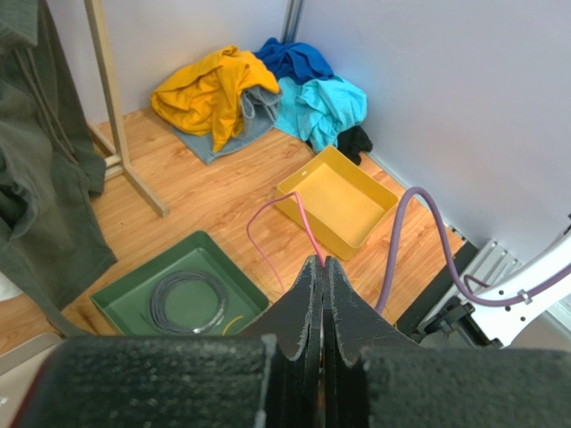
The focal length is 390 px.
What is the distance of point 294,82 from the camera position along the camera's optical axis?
0.954 metres

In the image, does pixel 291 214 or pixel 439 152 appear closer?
pixel 291 214

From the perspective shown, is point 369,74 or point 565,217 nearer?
point 565,217

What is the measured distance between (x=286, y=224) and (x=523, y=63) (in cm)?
53.2

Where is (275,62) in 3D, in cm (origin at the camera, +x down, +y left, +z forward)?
(-37.9, 2.3, 97.6)

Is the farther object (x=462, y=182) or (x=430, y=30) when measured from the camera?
(x=462, y=182)

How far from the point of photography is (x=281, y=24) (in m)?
0.992

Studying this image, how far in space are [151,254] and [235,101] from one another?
337 millimetres

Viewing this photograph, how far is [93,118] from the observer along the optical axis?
0.827m

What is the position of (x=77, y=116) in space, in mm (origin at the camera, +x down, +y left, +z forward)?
(-165, 352, 694)

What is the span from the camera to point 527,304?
1.264ft

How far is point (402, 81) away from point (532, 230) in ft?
1.426

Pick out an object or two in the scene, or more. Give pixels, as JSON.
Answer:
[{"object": "pink strand", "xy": [306, 224]}]

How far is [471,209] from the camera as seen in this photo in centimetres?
87.2

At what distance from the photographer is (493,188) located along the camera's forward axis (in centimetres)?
80.4

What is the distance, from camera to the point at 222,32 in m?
0.890

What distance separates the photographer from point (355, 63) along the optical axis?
926 millimetres

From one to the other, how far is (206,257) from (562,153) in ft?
2.247
